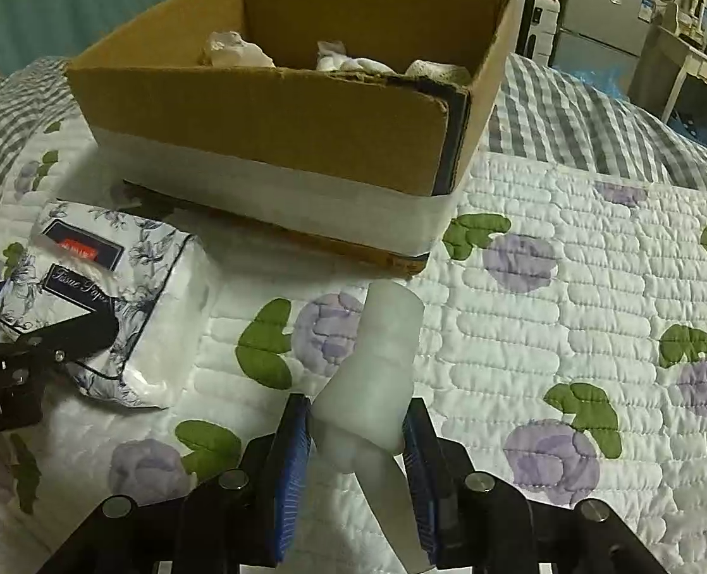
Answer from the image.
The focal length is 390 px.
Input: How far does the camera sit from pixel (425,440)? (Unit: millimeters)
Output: 91 millimeters.
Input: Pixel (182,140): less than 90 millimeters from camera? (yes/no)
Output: No.
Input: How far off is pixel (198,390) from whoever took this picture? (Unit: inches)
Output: 6.6 inches.
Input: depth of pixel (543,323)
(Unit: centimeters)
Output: 18.7 centimeters.
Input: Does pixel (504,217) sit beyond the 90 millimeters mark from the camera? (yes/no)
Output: Yes.
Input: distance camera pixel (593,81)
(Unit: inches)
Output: 41.7 inches.
